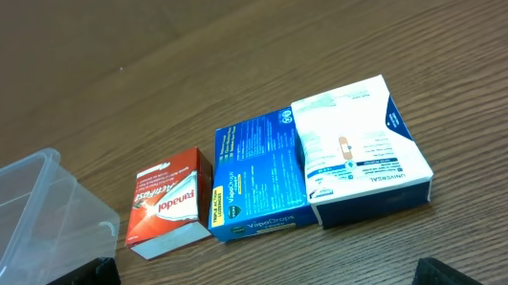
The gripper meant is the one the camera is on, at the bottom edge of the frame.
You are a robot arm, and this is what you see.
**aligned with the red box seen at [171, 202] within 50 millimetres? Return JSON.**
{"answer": false}

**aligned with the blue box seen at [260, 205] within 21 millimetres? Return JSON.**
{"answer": false}

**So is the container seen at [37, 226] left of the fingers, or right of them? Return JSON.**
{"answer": "left"}

